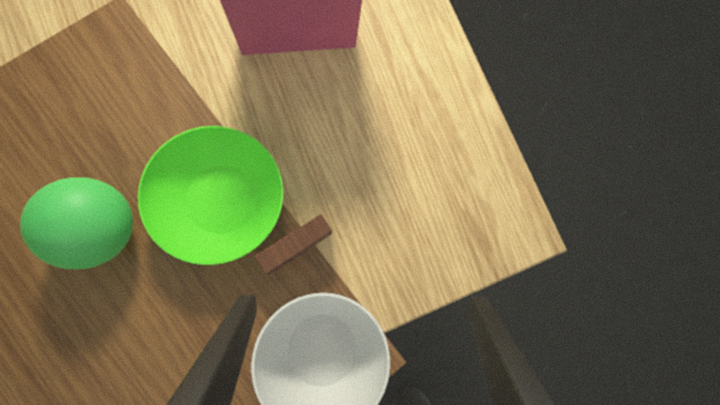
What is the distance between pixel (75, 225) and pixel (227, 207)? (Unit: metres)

0.11 metres

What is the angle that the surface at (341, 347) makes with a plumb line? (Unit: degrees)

90°

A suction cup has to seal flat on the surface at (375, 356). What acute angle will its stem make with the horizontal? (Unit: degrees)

24°

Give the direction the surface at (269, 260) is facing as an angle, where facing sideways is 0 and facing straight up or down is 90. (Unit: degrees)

90°

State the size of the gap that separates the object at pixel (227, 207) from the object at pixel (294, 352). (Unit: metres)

0.05 metres

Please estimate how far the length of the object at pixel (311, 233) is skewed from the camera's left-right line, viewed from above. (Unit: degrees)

33°

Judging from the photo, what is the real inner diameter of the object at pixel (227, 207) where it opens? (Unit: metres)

0.11 metres

